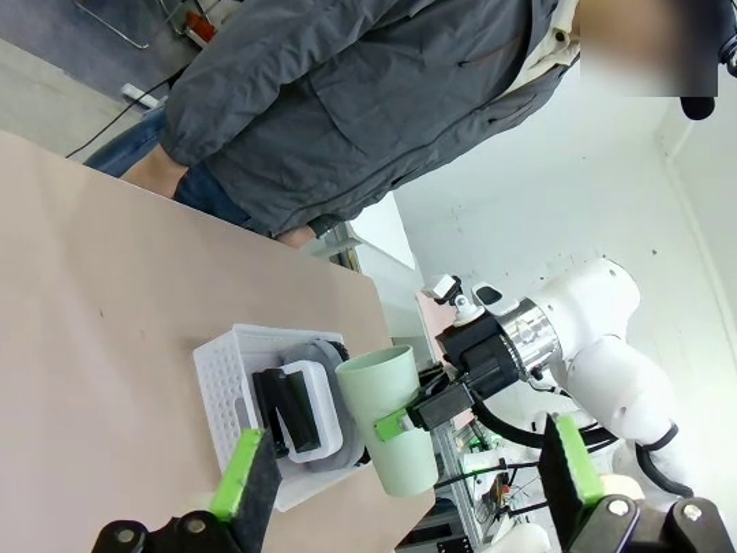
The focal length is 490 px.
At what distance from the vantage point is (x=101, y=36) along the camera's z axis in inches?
83.14

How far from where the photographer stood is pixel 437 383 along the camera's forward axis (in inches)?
19.10

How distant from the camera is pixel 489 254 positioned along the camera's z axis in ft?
13.987

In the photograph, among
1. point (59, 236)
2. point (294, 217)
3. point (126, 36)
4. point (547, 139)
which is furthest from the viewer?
point (547, 139)

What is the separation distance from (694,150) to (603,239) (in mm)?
1092

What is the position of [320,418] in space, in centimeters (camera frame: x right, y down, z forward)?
(-6.1, 17.6, 59.4)

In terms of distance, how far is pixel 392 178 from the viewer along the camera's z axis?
2.588 feet

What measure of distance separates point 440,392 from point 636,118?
3767mm

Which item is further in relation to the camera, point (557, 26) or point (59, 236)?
point (557, 26)

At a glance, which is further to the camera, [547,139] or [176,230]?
[547,139]

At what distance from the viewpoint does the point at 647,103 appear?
3147 mm

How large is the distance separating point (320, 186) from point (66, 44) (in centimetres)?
197.6

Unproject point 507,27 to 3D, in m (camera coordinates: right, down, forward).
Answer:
(0.178, -0.327, 0.573)

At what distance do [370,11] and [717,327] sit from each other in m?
3.951

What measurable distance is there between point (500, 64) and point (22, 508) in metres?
0.736

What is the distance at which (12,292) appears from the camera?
0.367 meters

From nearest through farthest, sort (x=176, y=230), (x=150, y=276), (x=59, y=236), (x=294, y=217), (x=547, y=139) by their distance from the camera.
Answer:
(x=59, y=236) → (x=150, y=276) → (x=176, y=230) → (x=294, y=217) → (x=547, y=139)

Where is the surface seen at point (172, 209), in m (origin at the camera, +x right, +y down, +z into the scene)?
(-0.271, -0.094, 0.642)

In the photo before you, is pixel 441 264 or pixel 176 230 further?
pixel 441 264

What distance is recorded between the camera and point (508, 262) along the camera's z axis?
4178 mm

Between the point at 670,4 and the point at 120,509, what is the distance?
2.756 ft

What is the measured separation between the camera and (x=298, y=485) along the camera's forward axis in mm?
608

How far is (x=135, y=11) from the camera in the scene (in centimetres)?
246.7
